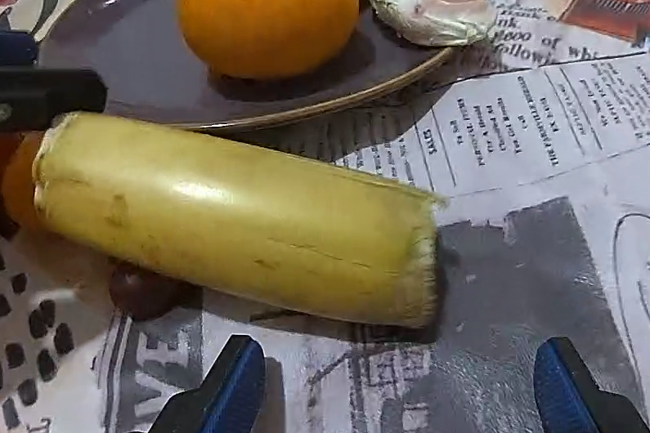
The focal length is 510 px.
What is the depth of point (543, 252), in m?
0.14
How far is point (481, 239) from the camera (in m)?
0.14
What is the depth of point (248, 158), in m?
0.12
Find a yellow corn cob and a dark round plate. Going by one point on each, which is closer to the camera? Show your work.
Yellow corn cob: at (222, 215), depth ≈ 10.8 cm
Dark round plate: at (118, 30), depth ≈ 20.1 cm
Comparison: 10.8 < 20.1
Answer: yellow corn cob
